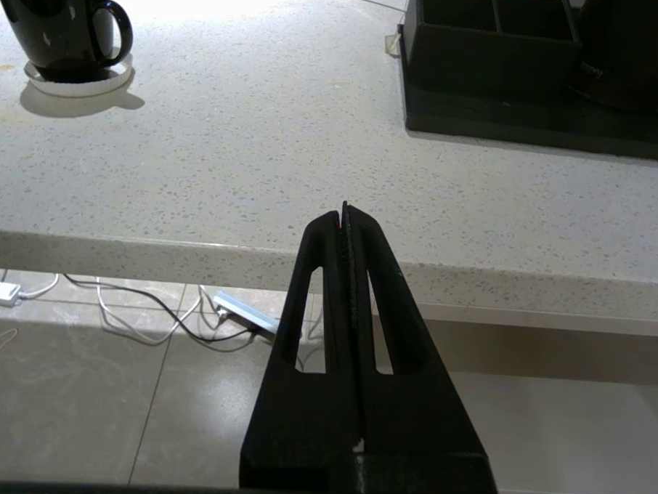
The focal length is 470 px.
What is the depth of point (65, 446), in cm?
103.7
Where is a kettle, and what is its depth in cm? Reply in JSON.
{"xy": [643, 45], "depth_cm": 45.2}
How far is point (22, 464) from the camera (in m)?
1.008
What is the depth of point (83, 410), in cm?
109.1
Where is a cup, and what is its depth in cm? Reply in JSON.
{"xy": [54, 27], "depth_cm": 39.3}
